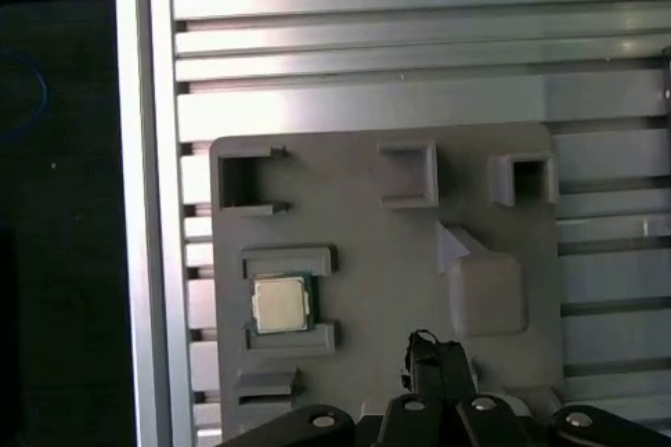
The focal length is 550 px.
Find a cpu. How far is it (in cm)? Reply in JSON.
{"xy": [280, 302], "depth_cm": 33.1}
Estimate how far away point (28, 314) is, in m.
1.163
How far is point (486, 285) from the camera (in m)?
0.209
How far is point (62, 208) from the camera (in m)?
1.174
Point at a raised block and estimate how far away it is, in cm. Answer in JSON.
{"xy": [484, 294], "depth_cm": 20.9}
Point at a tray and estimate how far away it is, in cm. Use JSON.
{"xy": [379, 266], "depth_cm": 34.7}
